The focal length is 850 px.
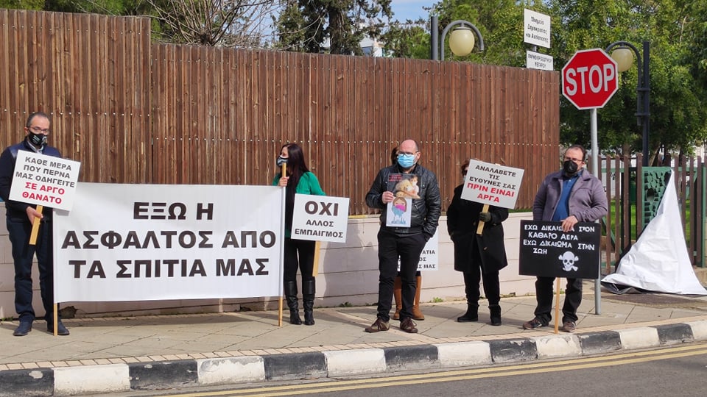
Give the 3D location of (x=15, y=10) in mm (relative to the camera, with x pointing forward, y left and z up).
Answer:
(8383, 3320, 1846)

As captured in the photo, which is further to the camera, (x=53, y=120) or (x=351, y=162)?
(x=351, y=162)

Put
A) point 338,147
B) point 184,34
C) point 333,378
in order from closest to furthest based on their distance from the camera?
point 333,378
point 338,147
point 184,34

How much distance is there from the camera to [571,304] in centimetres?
812

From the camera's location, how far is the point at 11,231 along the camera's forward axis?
7418 millimetres

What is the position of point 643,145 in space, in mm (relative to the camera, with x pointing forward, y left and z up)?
(17844, -6051, 1115)

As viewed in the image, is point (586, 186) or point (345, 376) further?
point (586, 186)

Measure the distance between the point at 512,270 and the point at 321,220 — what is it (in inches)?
136

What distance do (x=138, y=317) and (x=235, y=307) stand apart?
41.1 inches

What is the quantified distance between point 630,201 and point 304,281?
6.11 m

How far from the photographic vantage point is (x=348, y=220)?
9383 mm

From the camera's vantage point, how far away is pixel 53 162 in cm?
728

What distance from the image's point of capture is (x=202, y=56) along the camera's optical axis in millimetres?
9156

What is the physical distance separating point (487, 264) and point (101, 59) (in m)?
4.44

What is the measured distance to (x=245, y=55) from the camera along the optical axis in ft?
30.8

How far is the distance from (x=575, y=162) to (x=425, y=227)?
1542 mm

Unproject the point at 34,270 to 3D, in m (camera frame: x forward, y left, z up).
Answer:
(8.31, 3.11, -0.71)

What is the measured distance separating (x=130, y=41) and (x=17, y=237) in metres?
2.50

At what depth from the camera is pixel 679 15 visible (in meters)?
36.2

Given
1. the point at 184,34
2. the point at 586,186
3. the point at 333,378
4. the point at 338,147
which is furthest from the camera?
the point at 184,34

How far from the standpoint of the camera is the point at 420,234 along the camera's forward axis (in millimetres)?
8008

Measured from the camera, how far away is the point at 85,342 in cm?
721

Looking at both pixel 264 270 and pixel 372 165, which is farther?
pixel 372 165
